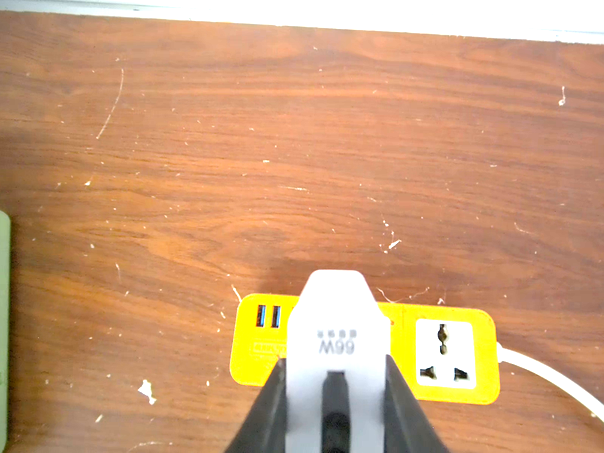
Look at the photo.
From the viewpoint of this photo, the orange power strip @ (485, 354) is 0.136 m away.
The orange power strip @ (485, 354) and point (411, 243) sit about 0.080 m from each other.
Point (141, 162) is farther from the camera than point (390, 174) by 0.037 m.
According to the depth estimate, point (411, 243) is 0.189 m from the camera.
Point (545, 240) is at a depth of 0.174 m.
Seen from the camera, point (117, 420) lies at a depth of 0.188 m.
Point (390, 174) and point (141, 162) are 0.221 m apart.
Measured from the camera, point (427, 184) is 0.199 m away.
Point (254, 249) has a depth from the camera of 0.206 m.
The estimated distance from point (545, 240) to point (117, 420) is 0.332 m.
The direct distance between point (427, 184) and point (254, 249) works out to 0.148 m.
